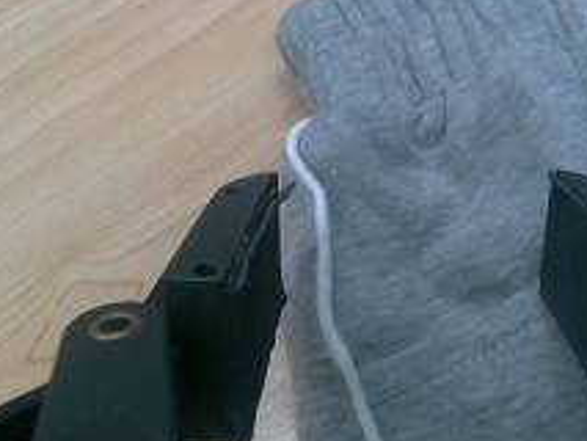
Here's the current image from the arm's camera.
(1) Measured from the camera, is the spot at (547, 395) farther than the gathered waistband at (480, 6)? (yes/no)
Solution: no
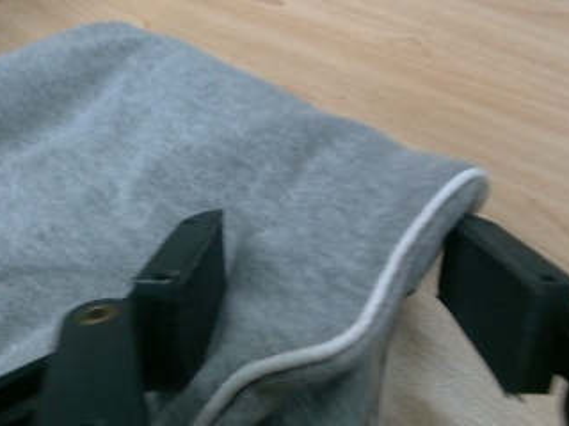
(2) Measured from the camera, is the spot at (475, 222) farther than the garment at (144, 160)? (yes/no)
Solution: no
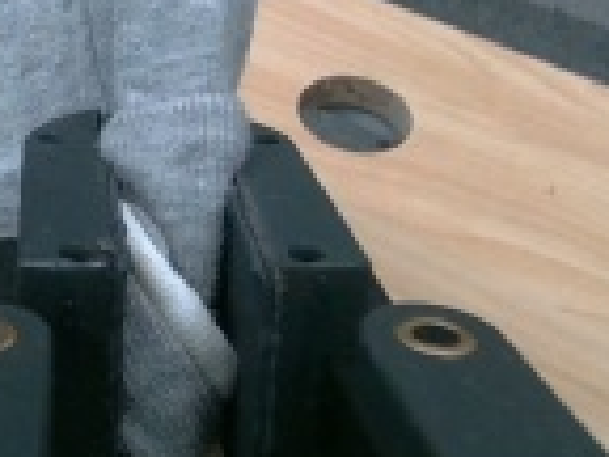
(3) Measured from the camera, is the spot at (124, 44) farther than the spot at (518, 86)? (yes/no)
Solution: no
